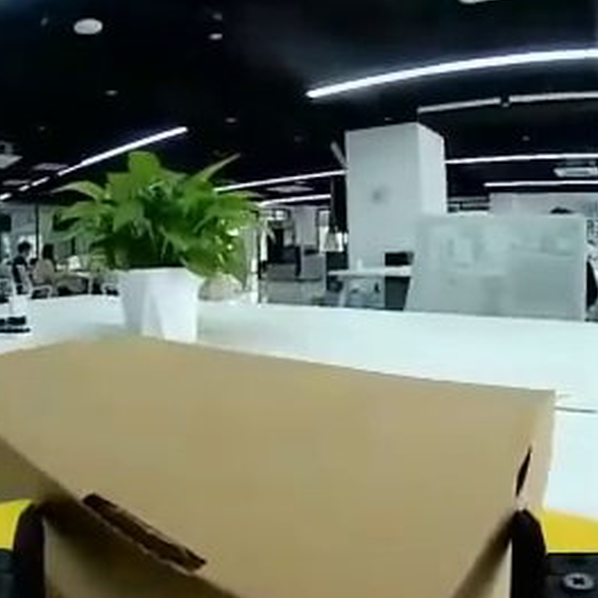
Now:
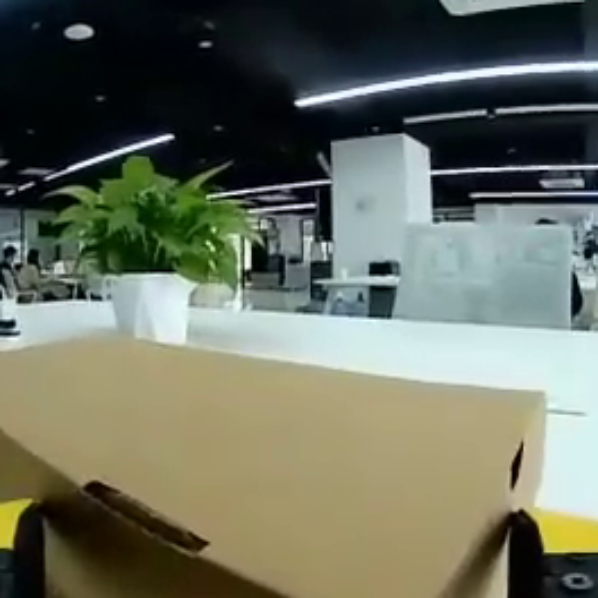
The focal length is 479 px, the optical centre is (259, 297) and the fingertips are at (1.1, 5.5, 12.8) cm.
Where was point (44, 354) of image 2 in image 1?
[51, 355]
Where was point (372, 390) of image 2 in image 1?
[380, 389]
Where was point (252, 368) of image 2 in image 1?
[260, 366]
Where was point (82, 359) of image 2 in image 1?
[89, 359]
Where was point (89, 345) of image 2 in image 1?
[96, 344]
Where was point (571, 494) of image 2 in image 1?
[576, 493]
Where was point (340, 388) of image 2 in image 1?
[348, 387]
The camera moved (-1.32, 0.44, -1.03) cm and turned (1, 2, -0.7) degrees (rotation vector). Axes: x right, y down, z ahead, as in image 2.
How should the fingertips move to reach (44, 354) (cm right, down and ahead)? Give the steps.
In image 1: (51, 355)
Lens distortion: too large to triangulate
Depth ~ 25.2 cm
Right of the camera ~ -12.3 cm
Down from the camera ~ 3.3 cm
Offset = (right, down, depth) - fingertips = (-12.3, 3.3, 25.2) - (1.1, 5.5, 12.8) = (-13.4, -2.2, 12.4) cm
Between the fingers? no
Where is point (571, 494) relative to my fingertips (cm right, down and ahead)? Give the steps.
In image 1: (576, 493)
Lens distortion: too large to triangulate
Depth ~ 24.0 cm
Right of the camera ~ 20.1 cm
Down from the camera ~ 12.7 cm
Offset = (right, down, depth) - fingertips = (20.1, 12.7, 24.0) - (1.1, 5.5, 12.8) = (19.0, 7.2, 11.2) cm
Between the fingers? no
